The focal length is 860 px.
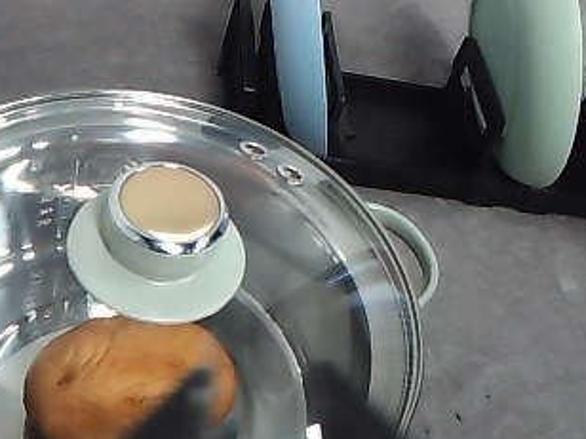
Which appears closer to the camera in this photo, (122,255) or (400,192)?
(122,255)

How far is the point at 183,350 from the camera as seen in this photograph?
1.285ft

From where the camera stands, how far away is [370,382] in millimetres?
378

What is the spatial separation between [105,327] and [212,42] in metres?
0.384

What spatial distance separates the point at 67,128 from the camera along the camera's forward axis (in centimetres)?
42.2

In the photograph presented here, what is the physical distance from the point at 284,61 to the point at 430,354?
20.9 centimetres

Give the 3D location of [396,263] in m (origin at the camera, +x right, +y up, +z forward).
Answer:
(0.049, -0.021, 0.410)

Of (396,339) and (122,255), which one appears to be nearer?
(122,255)

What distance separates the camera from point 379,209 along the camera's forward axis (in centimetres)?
45.8

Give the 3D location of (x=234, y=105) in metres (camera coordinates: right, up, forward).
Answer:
(-0.041, 0.082, 0.613)

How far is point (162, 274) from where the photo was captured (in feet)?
1.055

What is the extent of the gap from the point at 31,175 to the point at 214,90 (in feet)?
0.926

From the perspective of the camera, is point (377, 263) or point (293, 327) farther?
point (293, 327)

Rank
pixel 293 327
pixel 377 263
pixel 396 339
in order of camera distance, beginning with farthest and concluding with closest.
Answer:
pixel 293 327, pixel 377 263, pixel 396 339

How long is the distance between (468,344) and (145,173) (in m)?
0.316

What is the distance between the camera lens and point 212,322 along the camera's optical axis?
0.473 m

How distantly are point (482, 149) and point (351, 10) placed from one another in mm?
233

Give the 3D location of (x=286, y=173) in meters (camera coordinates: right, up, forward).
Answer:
(-0.003, 0.023, 0.429)

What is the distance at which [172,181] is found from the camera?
1.086 ft

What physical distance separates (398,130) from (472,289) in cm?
15.5

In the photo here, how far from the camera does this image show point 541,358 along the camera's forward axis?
1.918 feet

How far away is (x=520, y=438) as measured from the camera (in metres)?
0.534

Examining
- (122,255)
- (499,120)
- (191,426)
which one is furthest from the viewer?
(499,120)
